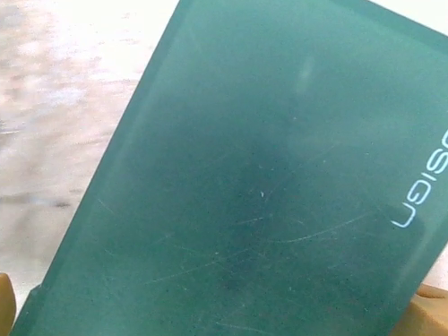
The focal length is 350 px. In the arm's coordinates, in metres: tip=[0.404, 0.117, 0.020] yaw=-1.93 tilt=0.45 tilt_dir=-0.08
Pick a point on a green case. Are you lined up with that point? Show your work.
Green case: at (259, 184)
Spot straight below the gripper: (187, 291)
Error right in the picture ≈ 0.017 m
Error up in the picture ≈ 0.031 m
Picture right, in the arm's axes = (cos(yaw), sin(yaw)) = (cos(-1.93), sin(-1.93)) = (-0.352, -0.936)
Picture up, in the arm's axes = (-sin(yaw), cos(yaw)) = (0.936, -0.352)
Move = error right × picture right + error up × picture up = 0.017 × (-0.352, -0.936) + 0.031 × (0.936, -0.352) = (0.023, -0.027) m
Goal = tip + move = (0.404, 0.117) + (0.023, -0.027) = (0.427, 0.090) m
Distance to move = √(0.023² + (-0.027)²) = 0.035 m
Lined up (within 0.02 m)? 0.035 ≥ 0.02, so no
